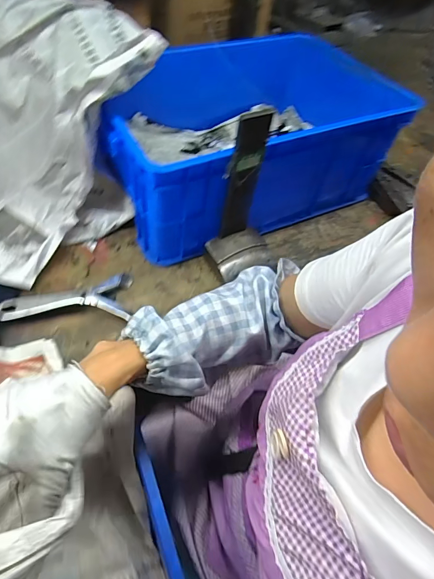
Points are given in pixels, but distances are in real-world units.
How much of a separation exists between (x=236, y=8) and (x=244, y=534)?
50.83 inches

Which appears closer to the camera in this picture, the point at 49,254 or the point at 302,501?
the point at 302,501

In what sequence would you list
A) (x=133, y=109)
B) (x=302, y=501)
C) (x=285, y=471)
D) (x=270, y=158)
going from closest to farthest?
1. (x=302, y=501)
2. (x=285, y=471)
3. (x=270, y=158)
4. (x=133, y=109)

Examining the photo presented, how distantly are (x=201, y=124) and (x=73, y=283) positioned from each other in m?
0.49

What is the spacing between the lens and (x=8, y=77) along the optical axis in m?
0.51

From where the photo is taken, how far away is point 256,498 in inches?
12.13

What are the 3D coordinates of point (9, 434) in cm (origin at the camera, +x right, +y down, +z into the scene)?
(-16.4, 11.3, 27.9)

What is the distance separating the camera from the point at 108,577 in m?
0.40

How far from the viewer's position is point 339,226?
28.42 inches

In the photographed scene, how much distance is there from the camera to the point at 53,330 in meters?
0.51

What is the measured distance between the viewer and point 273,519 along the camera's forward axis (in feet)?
0.91

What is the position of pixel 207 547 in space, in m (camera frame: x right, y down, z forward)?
(-0.016, 0.348, 0.518)

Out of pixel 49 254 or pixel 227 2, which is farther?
pixel 227 2

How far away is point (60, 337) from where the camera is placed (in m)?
0.50

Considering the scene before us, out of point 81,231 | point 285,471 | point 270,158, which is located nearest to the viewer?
point 285,471

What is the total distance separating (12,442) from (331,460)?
0.24 m

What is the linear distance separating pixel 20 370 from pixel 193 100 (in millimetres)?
645

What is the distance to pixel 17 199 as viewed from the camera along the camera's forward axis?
0.57 metres

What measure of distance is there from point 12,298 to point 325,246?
1.771ft

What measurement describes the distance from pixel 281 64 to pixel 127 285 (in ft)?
2.05

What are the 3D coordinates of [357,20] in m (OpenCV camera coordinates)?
(0.560, -1.081, 1.401)

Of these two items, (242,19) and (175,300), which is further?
(242,19)

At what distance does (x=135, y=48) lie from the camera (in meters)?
0.43
